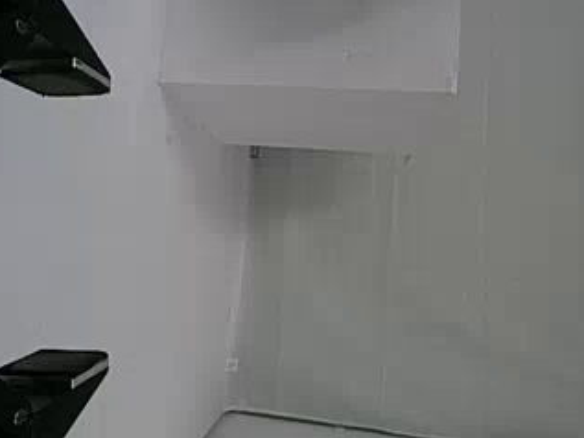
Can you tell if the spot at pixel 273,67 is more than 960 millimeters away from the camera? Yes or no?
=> no
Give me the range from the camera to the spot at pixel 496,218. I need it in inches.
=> From the lens, the spot at pixel 496,218 is about 39.8 inches away.
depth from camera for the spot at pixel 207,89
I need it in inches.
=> The camera is separated from the spot at pixel 207,89 by 22.0 inches.
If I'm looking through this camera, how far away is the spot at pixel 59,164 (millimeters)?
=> The depth of the spot at pixel 59,164 is 388 millimeters.
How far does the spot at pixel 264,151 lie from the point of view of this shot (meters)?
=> In camera coordinates, the spot at pixel 264,151 has a depth of 1.093 meters.
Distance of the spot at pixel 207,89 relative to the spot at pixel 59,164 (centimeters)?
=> The Euclidean distance from the spot at pixel 59,164 to the spot at pixel 207,89 measures 24.0 centimeters.
